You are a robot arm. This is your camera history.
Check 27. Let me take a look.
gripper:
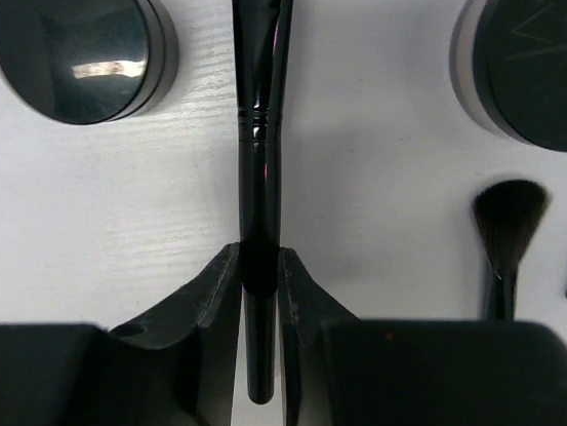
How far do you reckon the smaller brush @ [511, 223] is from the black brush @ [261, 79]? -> 102 millimeters
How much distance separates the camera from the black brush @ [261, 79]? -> 118 millimeters
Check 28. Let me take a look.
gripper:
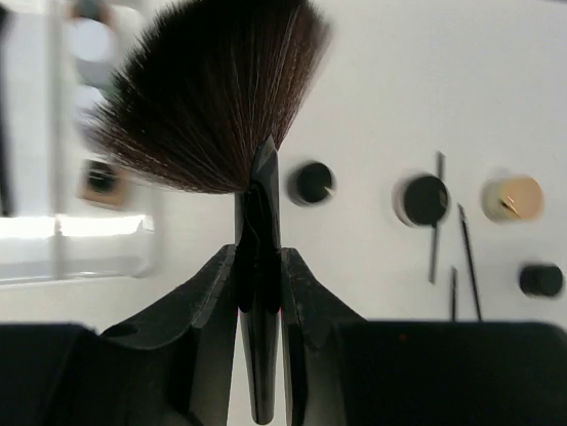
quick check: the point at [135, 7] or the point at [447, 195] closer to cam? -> the point at [135, 7]
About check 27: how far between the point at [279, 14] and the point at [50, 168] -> 100 millimeters
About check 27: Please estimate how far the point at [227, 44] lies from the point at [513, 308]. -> 146 millimeters
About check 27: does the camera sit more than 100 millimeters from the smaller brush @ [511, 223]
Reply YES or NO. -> YES
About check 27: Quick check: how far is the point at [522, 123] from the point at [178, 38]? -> 111 millimeters
